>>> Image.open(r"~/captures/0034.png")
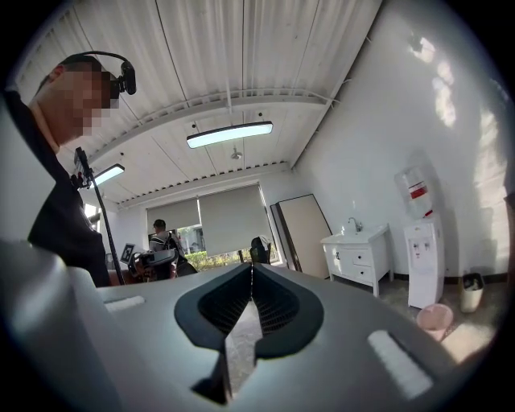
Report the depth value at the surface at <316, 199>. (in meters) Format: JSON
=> {"answer_m": 2.70}
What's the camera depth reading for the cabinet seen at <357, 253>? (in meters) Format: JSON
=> {"answer_m": 1.22}
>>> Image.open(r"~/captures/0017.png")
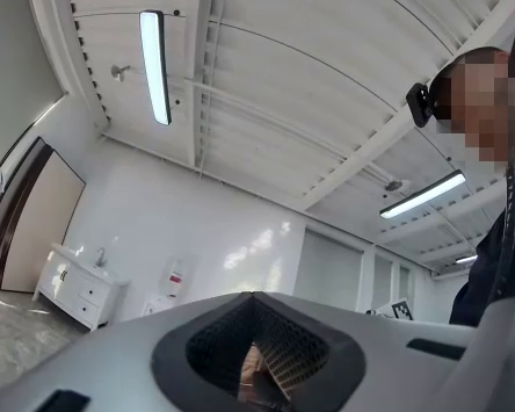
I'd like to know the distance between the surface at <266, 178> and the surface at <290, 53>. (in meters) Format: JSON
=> {"answer_m": 1.84}
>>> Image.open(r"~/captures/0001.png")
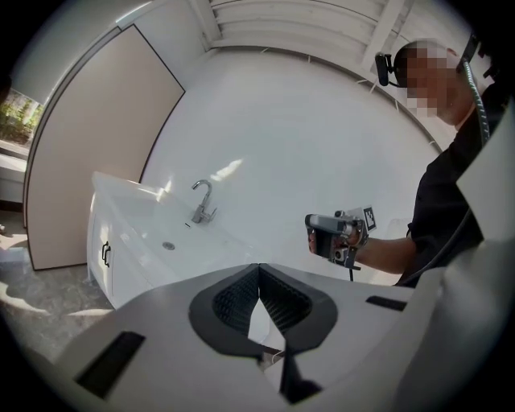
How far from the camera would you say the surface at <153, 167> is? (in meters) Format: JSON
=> {"answer_m": 0.87}
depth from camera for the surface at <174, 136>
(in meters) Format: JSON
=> {"answer_m": 0.87}
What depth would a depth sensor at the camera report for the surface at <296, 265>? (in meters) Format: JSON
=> {"answer_m": 0.69}
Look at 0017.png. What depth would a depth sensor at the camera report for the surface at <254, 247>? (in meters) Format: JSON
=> {"answer_m": 2.68}
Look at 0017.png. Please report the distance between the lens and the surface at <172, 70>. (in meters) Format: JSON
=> {"answer_m": 1.50}
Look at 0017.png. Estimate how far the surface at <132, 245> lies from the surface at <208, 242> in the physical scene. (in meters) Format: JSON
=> {"answer_m": 1.11}
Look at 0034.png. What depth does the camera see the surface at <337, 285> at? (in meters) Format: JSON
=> {"answer_m": 0.06}
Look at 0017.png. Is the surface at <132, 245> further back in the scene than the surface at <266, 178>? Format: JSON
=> {"answer": false}
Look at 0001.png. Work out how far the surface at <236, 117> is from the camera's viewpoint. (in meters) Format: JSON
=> {"answer_m": 0.82}
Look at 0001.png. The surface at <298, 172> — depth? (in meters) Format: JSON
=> {"answer_m": 0.74}
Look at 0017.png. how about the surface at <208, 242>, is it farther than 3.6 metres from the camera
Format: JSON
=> {"answer": false}
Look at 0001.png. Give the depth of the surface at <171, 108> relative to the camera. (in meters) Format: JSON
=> {"answer_m": 0.88}
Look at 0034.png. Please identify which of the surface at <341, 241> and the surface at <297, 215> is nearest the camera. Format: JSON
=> {"answer": "surface at <341, 241>"}
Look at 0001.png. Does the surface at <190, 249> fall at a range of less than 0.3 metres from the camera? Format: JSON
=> {"answer": false}
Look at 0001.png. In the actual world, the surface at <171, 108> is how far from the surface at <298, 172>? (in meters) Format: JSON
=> {"answer_m": 1.38}
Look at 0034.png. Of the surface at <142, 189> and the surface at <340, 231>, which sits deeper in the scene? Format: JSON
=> {"answer": "surface at <142, 189>"}
